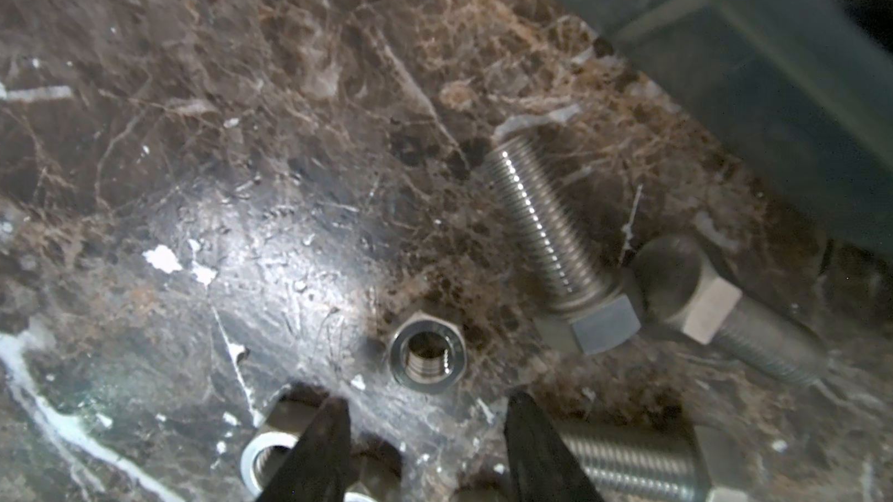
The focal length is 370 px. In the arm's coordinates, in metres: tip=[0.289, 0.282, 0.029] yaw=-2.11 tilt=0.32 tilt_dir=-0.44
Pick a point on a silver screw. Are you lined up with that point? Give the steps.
Silver screw: at (684, 470)
Going straight down, the gripper lands at: (430, 381)
Error right in the image ~ 0.066 m
Error up in the image ~ -0.013 m
Image right, in the arm's axes = (cos(yaw), sin(yaw)) = (cos(-2.11), sin(-2.11)) = (-0.513, -0.858)
Image up, in the arm's axes = (-sin(yaw), cos(yaw)) = (0.858, -0.513)
Move = error right * image right + error up * image up = 0.066 * (-0.513, -0.858) + (-0.013) * (0.858, -0.513) = (-0.045, -0.050) m
Target = tip + move = (0.289, 0.282) + (-0.045, -0.050) = (0.244, 0.232) m
Distance to move = sqrt((-0.045)**2 + (-0.050)**2) = 0.067 m
Lined up (within 0.02 m)? 0.067 >= 0.02, so no
